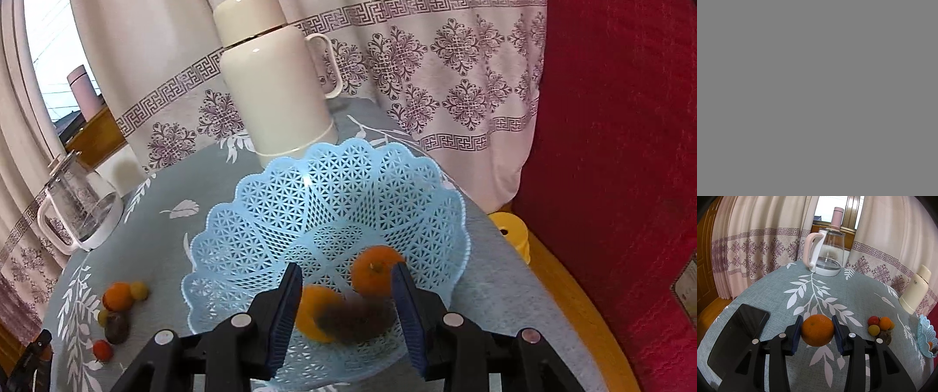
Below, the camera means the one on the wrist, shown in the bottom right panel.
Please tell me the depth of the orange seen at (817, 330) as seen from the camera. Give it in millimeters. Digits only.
89
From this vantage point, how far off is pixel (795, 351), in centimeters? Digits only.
6.8
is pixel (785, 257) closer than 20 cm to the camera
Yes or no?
no
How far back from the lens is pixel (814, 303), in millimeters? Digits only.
221
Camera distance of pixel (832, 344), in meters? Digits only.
0.146
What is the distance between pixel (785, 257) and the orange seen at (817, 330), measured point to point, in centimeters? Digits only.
56.2
